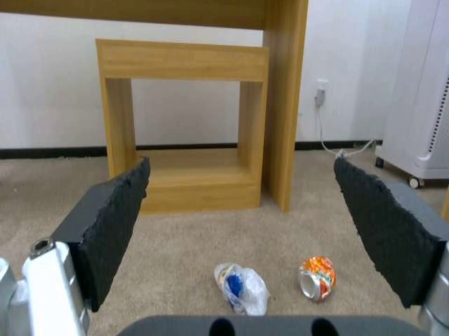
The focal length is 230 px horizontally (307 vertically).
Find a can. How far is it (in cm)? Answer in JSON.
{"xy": [317, 272], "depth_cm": 57.3}
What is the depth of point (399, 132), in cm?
117.2
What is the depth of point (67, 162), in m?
1.271
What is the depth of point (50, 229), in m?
0.788
